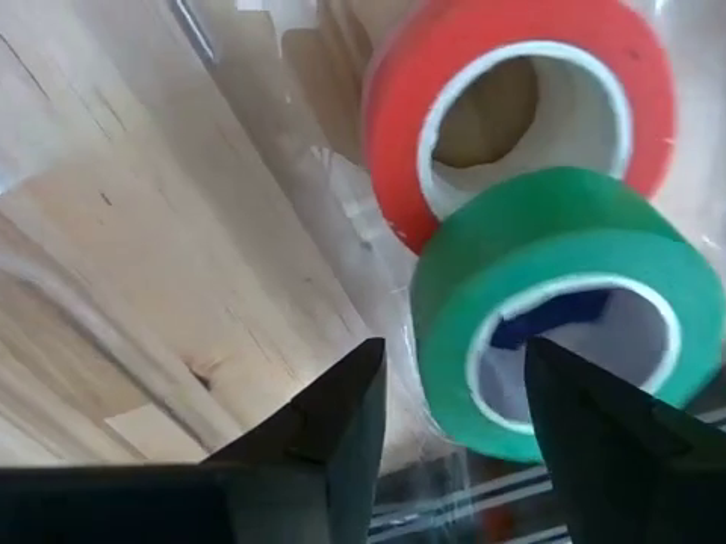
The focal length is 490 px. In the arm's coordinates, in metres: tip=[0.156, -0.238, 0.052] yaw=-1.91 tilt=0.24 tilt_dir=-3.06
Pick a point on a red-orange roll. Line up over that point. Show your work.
Red-orange roll: at (530, 91)
Spot straight below the gripper: (462, 355)
Offset right in the picture ≈ 0.027 m
Offset up in the picture ≈ 0.044 m
Picture right, in the arm's axes = (cos(yaw), sin(yaw)) = (cos(-1.91), sin(-1.91)) = (-0.333, -0.943)
Picture up, in the arm's axes = (-sin(yaw), cos(yaw)) = (0.943, -0.333)
Move = offset right · picture right + offset up · picture up = 0.027 · (-0.333, -0.943) + 0.044 · (0.943, -0.333) = (0.033, -0.040) m
New position = tip + move = (0.156, -0.238) + (0.033, -0.040) = (0.189, -0.278) m
Distance to move = √(0.033² + (-0.040)²) = 0.052 m
Lined up to begin with (within 0.02 m)? 0.052 ≥ 0.02, so no
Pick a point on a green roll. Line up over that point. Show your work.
Green roll: at (566, 309)
Spot straight below the gripper: (462, 355)
Offset right in the picture ≈ 0.023 m
Offset up in the picture ≈ 0.010 m
Picture right, in the arm's axes = (cos(yaw), sin(yaw)) = (cos(-1.91), sin(-1.91)) = (-0.333, -0.943)
Picture up, in the arm's axes = (-sin(yaw), cos(yaw)) = (0.943, -0.333)
Move = offset right · picture right + offset up · picture up = 0.023 · (-0.333, -0.943) + 0.010 · (0.943, -0.333) = (0.002, -0.025) m
New position = tip + move = (0.156, -0.238) + (0.002, -0.025) = (0.158, -0.263) m
Distance to move = √(0.002² + (-0.025)²) = 0.025 m
Lined up to begin with (within 0.02 m)? 0.025 ≥ 0.02, so no
